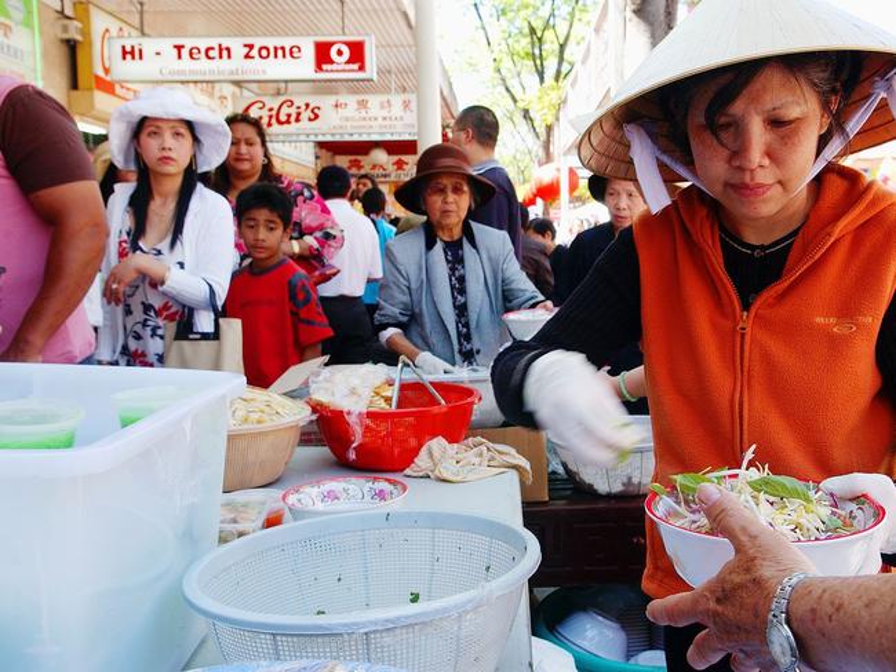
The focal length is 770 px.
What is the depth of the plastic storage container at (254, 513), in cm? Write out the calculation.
Edge pixels: (218, 535), (289, 511)
Real span ≈ 13.9 cm
Apparent span = √((289 - 218)² + (535 - 511)²) = 75 px
Distance from the camera = focal length · real span / apparent span = 770 · 13.9 / 75 = 142.7 cm
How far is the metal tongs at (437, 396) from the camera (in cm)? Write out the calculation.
Edge pixels: (390, 402), (445, 402)
Real span ≈ 14.9 cm
Apparent span = 445 - 390 = 55 px
Distance from the camera = focal length · real span / apparent span = 770 · 14.9 / 55 = 208.6 cm
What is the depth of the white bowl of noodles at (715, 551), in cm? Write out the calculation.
Edge pixels: (655, 525), (889, 507)
Real span ≈ 34.0 cm
Apparent span = √((889 - 655)² + (525 - 507)²) = 235 px
Distance from the camera = focal length · real span / apparent span = 770 · 34.0 / 235 = 111.4 cm
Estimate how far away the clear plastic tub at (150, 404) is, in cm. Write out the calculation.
Edge pixels: (118, 421), (185, 389)
Real span ≈ 10.3 cm
Apparent span = √((185 - 118)² + (421 - 389)²) = 74 px
Distance from the camera = focal length · real span / apparent span = 770 · 10.3 / 74 = 107.2 cm
